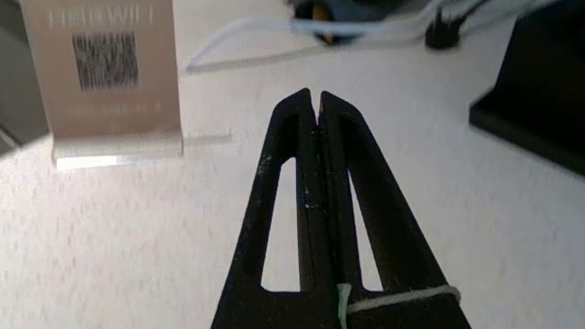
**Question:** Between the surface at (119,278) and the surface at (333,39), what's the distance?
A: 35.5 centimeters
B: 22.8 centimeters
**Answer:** A

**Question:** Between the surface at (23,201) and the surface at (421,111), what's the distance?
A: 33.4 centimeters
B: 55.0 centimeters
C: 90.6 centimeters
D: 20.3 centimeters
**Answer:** A

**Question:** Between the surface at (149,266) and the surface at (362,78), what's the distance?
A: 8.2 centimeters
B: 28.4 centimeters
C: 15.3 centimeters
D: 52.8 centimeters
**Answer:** B

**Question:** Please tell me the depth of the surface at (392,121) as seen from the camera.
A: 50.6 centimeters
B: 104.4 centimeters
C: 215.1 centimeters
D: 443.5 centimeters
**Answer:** A

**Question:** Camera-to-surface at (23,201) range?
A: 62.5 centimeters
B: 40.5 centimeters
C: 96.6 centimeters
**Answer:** B

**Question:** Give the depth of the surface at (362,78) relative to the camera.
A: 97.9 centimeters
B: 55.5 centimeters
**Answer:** B

